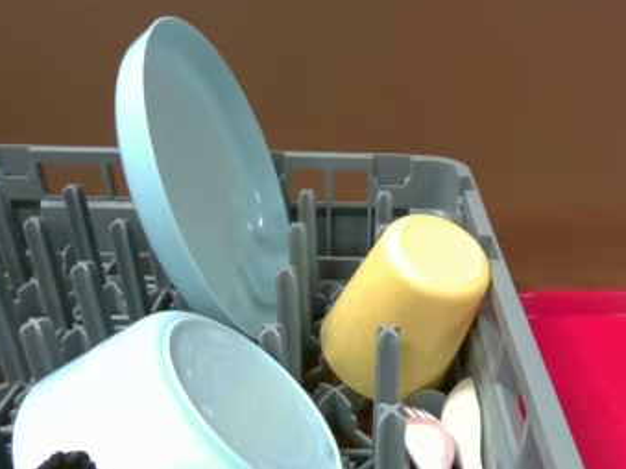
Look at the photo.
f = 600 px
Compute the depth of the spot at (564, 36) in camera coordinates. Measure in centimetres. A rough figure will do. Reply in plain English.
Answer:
Estimated at 53 cm.
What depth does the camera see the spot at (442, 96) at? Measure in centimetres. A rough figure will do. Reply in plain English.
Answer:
Estimated at 56 cm.
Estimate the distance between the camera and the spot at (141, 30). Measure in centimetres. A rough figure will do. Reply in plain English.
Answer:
It's about 55 cm away.
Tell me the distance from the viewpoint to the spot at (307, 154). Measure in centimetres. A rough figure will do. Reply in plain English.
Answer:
Approximately 44 cm.
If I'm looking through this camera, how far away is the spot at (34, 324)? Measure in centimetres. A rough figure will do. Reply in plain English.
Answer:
28 cm.
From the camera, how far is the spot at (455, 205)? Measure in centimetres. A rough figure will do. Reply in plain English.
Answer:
Close to 43 cm.
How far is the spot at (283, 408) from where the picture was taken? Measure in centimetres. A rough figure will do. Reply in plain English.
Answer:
Roughly 22 cm from the viewpoint.
